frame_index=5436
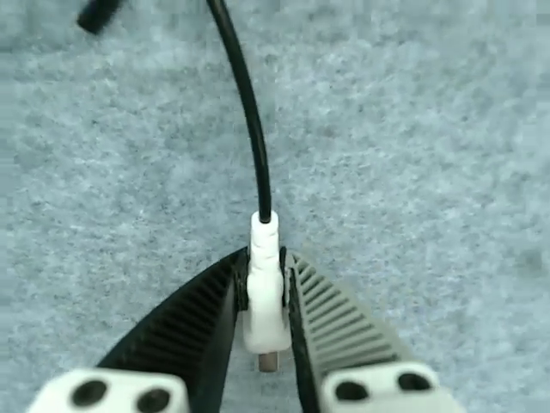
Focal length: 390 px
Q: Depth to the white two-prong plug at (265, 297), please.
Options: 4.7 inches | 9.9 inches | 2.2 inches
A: 4.7 inches
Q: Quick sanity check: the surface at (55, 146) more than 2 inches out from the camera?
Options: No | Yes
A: Yes
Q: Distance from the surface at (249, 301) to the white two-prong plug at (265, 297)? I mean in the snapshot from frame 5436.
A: 0.2 inches
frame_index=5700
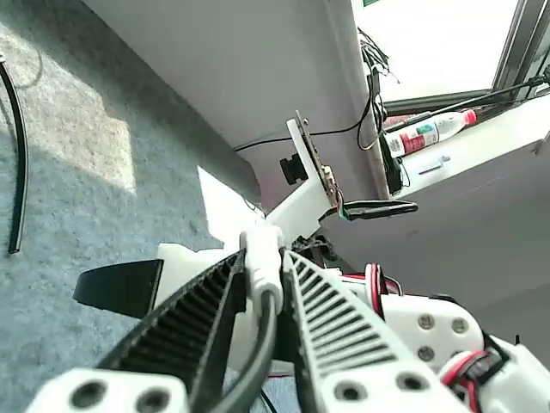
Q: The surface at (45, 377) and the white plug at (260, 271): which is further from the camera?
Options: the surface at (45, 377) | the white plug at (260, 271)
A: the surface at (45, 377)
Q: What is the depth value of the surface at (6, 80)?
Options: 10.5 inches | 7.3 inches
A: 10.5 inches
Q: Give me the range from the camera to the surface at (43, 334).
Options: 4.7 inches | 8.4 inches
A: 8.4 inches
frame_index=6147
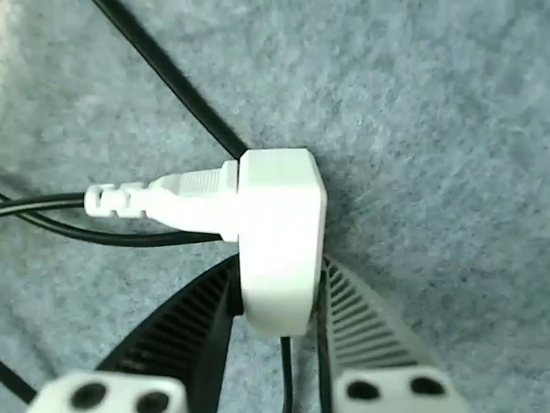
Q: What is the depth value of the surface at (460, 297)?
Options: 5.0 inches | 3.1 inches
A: 5.0 inches
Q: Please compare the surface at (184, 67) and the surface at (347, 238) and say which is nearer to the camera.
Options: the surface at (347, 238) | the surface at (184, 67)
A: the surface at (184, 67)
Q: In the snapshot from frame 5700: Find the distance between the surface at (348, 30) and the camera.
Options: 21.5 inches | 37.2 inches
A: 21.5 inches
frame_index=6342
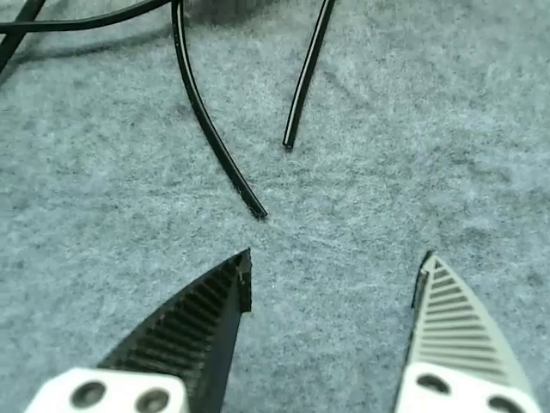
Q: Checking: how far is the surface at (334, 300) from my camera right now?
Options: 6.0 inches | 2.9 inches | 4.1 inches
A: 6.0 inches
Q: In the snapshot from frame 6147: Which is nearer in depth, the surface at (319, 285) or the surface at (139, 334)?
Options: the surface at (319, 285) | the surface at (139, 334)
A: the surface at (139, 334)
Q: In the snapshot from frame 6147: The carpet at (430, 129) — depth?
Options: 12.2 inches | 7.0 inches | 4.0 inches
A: 4.0 inches
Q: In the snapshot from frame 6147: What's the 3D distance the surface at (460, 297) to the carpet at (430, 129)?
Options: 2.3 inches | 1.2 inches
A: 2.3 inches
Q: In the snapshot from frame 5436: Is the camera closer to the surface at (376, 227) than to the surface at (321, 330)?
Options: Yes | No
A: No
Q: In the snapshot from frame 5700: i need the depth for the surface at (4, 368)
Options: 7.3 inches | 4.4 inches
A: 7.3 inches
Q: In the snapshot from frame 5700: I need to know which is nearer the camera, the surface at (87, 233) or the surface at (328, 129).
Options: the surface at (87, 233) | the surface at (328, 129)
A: the surface at (87, 233)
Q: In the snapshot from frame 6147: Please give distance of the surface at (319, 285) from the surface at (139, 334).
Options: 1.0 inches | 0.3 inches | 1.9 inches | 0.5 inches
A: 1.9 inches
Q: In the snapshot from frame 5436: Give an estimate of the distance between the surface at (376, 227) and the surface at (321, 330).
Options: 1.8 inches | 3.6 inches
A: 1.8 inches
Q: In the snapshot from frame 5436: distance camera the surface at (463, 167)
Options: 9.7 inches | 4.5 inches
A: 4.5 inches
